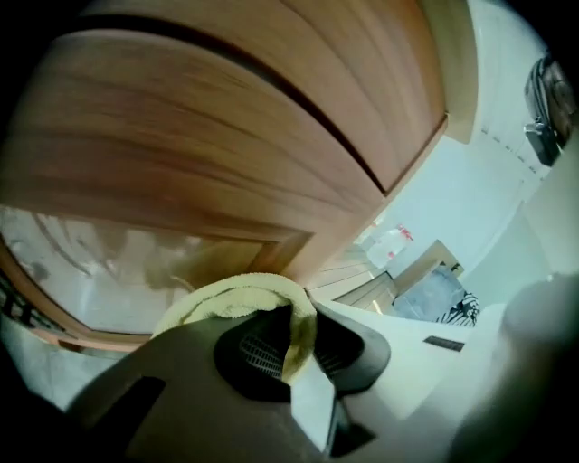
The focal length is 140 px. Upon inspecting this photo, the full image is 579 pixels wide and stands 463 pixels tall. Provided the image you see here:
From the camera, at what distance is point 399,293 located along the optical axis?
1452 mm

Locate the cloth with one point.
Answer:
(236, 296)

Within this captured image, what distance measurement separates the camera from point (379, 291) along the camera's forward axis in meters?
1.26

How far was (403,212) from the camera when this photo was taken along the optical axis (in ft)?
6.01

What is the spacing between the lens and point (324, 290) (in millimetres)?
674

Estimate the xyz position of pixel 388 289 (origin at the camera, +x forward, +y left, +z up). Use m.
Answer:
(1.430, -1.155, -0.711)

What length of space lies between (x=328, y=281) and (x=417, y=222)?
1.95 metres

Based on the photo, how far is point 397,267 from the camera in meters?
1.81

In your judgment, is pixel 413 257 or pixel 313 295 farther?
pixel 413 257

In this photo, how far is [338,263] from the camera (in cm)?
98.2

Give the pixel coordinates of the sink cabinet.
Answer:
(226, 137)

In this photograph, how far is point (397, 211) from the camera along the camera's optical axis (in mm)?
1903

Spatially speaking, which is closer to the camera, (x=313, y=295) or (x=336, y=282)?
(x=313, y=295)

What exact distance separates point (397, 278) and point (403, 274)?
10.9 cm

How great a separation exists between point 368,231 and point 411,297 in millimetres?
974

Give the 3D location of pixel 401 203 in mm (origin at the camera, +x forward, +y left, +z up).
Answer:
(1866, -1713, 466)

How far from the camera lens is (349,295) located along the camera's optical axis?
932 mm

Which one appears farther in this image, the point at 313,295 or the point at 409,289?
the point at 409,289

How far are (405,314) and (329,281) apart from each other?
1.43 meters
